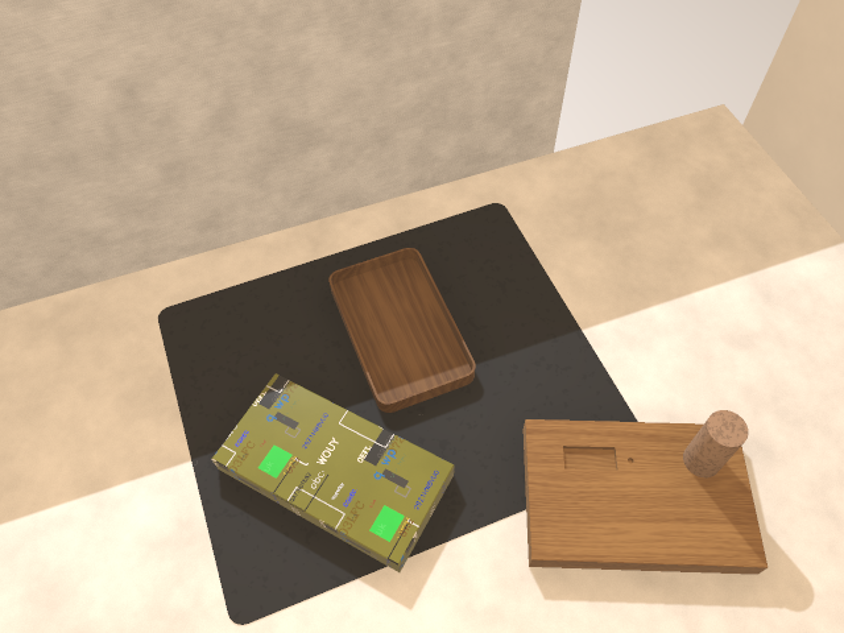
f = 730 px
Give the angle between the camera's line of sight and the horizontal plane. about 57 deg
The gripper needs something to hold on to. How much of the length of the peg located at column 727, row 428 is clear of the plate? about 62 mm
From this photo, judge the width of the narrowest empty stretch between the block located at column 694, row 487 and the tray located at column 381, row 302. about 62 mm
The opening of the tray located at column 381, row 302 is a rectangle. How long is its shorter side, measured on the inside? about 88 mm
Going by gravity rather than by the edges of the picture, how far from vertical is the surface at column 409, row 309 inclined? about 90 deg
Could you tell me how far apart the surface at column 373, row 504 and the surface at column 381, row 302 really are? about 205 mm
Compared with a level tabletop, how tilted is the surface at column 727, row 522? about 0 deg
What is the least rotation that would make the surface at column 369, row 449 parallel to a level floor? about 0 deg
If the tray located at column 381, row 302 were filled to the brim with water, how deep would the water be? about 15 mm
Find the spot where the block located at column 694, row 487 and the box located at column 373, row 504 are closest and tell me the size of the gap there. about 59 mm
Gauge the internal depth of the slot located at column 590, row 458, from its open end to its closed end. about 5 mm
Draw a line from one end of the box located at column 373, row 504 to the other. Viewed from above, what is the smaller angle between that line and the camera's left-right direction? about 29 deg
